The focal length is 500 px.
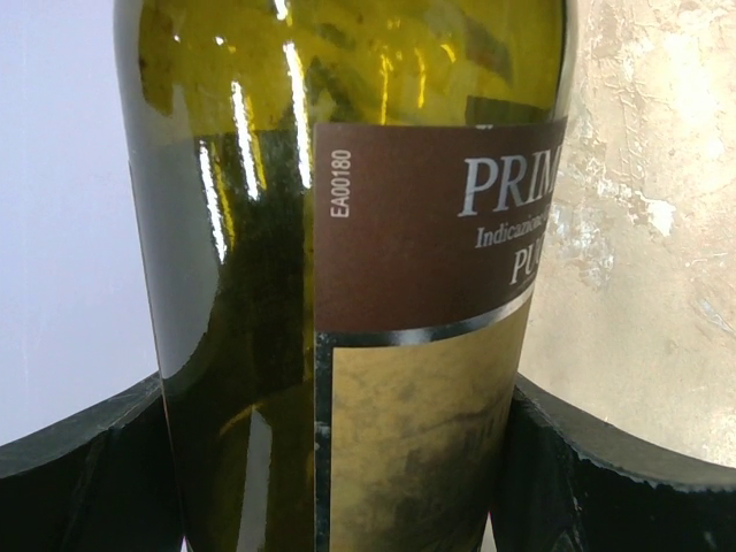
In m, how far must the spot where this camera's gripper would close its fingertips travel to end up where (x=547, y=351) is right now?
0.267

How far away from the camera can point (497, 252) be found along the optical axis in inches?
2.77

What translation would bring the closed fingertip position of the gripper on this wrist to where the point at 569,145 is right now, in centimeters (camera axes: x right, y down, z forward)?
(15.7, -12.2, 21.5)

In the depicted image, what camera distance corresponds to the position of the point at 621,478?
0.061 meters

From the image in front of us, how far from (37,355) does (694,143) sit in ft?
2.217

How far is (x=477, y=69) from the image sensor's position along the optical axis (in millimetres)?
61

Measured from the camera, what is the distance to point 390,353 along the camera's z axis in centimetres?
6.9

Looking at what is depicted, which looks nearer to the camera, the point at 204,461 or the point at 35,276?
the point at 204,461

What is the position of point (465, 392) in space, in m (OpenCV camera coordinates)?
(0.015, 0.018, 0.077)

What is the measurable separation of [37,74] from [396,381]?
72.5cm

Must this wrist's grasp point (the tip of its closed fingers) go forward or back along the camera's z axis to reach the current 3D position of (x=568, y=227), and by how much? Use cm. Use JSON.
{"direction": "forward", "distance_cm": 21.5}

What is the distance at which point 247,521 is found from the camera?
8.3cm

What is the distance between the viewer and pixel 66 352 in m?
0.596

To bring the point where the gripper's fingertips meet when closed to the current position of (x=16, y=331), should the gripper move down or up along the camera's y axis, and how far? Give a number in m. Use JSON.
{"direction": "down", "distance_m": 0.039}

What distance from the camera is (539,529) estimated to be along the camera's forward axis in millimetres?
88

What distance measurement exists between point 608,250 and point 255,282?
33.1 centimetres

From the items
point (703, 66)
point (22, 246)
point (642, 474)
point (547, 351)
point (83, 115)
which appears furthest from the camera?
point (83, 115)

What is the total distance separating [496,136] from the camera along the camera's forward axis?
6.4 cm

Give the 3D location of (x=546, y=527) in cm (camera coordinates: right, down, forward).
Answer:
(3.1, 4.4, 8.5)

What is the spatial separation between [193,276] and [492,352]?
4.7cm

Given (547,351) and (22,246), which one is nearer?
(547,351)

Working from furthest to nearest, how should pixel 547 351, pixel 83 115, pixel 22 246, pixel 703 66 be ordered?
1. pixel 83 115
2. pixel 22 246
3. pixel 547 351
4. pixel 703 66

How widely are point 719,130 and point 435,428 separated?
1.051ft

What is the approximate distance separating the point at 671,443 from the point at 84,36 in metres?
0.784

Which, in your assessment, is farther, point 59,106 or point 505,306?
point 59,106

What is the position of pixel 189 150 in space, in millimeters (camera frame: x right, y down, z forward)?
(-23, -16, 64)

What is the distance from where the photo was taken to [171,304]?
0.076 meters
